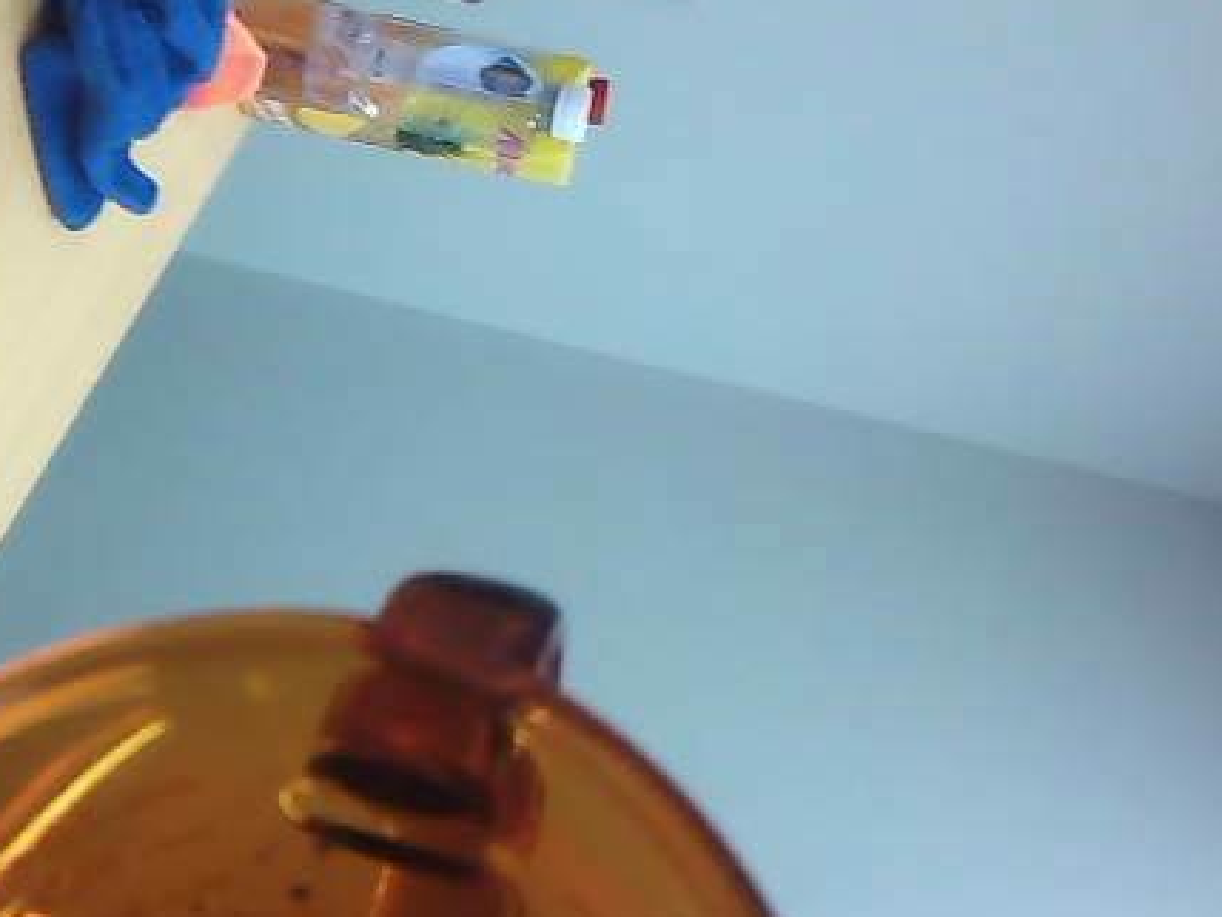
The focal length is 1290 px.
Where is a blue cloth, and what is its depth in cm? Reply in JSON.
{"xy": [126, 38], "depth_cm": 55.8}
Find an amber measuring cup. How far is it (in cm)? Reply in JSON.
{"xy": [274, 884], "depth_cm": 8.5}
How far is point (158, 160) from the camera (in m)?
0.752
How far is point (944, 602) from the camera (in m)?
2.178
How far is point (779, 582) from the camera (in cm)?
216.8
